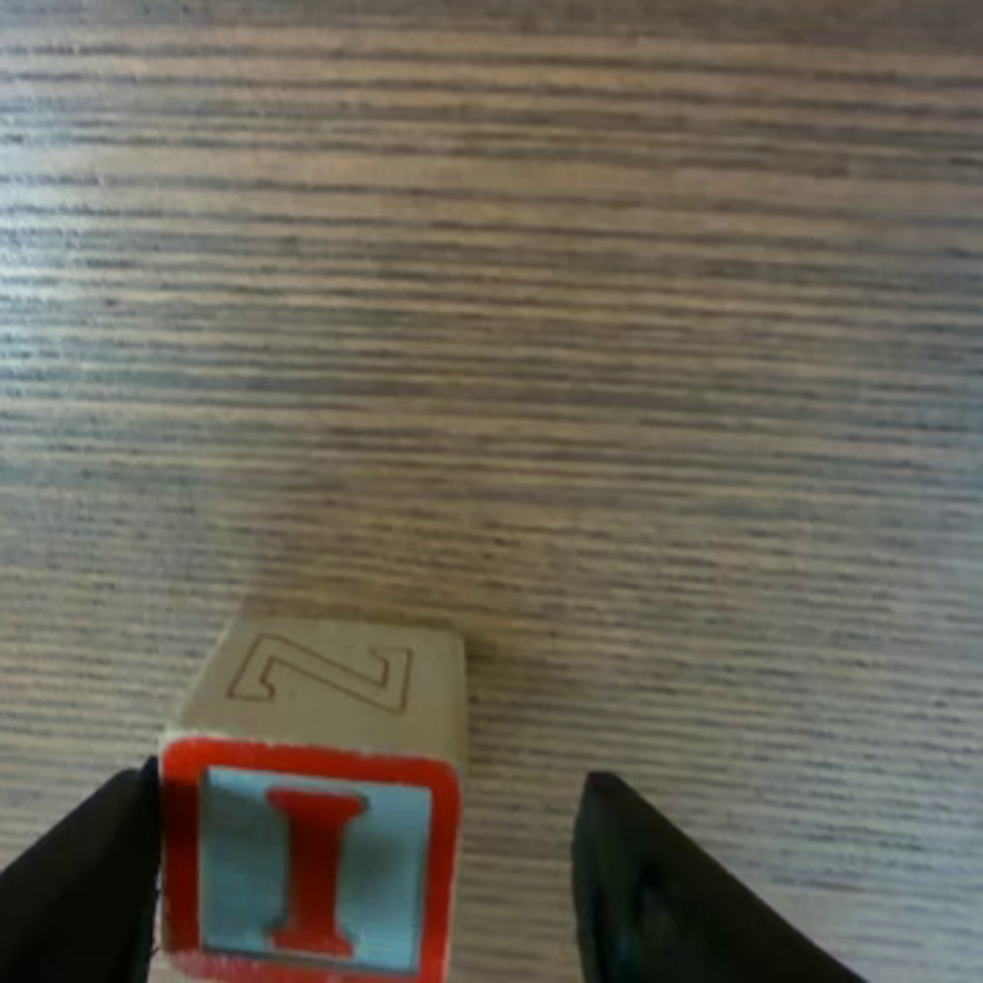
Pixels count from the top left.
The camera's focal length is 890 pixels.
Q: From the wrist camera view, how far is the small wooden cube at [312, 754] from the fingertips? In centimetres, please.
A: 1.5
